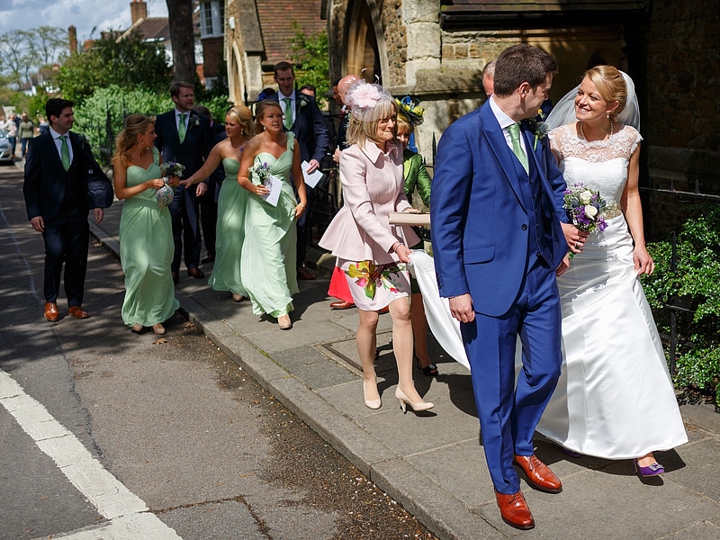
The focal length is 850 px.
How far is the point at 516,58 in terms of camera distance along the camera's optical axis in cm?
381

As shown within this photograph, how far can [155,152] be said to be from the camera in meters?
8.27

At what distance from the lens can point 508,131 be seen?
394 centimetres

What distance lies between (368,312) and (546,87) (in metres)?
2.07

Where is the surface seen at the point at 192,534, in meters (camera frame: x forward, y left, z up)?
(4.24, 0.84, -1.32)

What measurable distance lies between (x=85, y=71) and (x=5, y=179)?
15.5ft

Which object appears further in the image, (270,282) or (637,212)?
(270,282)

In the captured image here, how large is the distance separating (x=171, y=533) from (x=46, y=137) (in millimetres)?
5174

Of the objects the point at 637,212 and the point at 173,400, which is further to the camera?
the point at 173,400

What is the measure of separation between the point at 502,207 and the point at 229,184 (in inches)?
223

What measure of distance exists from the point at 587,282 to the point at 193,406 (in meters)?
3.05

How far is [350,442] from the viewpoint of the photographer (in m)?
5.10

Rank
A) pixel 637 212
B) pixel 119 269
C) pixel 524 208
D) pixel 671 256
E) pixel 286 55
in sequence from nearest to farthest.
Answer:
1. pixel 524 208
2. pixel 637 212
3. pixel 671 256
4. pixel 119 269
5. pixel 286 55

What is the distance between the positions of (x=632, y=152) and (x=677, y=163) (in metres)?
7.12

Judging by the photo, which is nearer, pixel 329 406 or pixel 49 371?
pixel 329 406

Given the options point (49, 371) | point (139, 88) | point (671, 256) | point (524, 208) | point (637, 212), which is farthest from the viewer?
point (139, 88)

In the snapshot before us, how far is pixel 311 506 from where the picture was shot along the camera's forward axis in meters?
4.53

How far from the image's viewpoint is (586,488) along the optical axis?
4.33 m

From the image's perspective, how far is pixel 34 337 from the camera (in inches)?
321

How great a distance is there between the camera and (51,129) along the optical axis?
8261 mm

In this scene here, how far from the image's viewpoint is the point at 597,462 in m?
4.64

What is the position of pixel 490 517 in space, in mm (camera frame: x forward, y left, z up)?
(4053, -624, -1177)

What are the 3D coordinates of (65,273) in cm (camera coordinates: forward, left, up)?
(866, 301, -3)
